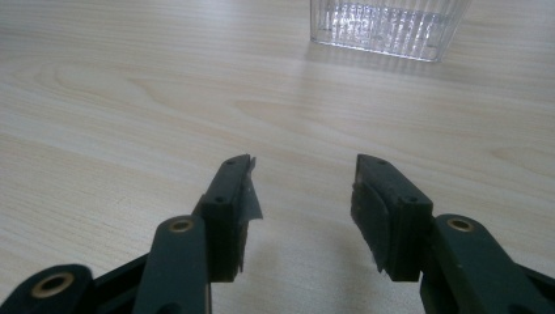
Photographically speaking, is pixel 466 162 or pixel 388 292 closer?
pixel 388 292

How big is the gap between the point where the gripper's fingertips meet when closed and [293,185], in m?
0.028

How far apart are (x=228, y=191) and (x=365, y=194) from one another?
0.041 meters

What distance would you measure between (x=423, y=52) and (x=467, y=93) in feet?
0.134

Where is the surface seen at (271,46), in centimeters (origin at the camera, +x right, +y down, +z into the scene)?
(-0.5, -8.7, 22.4)

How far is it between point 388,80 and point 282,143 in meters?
0.088

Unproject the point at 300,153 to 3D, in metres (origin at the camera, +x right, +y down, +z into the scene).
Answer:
(0.012, -0.002, 0.152)

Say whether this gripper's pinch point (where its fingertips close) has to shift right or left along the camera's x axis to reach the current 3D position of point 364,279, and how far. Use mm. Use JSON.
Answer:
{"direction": "right", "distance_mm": 25}

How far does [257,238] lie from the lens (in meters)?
0.123

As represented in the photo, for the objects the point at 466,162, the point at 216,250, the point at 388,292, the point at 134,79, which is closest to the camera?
the point at 216,250

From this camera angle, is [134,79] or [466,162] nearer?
[466,162]

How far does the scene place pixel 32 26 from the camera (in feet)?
0.895

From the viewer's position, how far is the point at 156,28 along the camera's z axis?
0.841ft

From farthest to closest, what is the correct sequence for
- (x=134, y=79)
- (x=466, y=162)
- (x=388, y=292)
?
(x=134, y=79)
(x=466, y=162)
(x=388, y=292)

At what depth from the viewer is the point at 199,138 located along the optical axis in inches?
6.46

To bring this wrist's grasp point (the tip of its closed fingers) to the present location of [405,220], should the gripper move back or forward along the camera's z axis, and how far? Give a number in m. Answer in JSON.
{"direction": "back", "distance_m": 0.044}

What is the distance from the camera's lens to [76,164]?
15.7cm

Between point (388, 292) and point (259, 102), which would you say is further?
point (259, 102)

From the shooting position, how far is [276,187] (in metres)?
0.139

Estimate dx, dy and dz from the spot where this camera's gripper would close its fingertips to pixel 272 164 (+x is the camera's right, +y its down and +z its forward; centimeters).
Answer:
(-1.1, -0.3, 3.7)

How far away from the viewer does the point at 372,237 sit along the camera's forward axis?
82mm

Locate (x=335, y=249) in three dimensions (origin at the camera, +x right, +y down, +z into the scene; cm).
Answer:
(2.4, 3.9, 11.8)

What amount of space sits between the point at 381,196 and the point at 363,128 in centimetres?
9.0

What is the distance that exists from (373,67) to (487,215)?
118mm

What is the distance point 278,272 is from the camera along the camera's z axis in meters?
0.114

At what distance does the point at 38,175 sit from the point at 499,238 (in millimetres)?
226

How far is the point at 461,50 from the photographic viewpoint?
0.674 ft
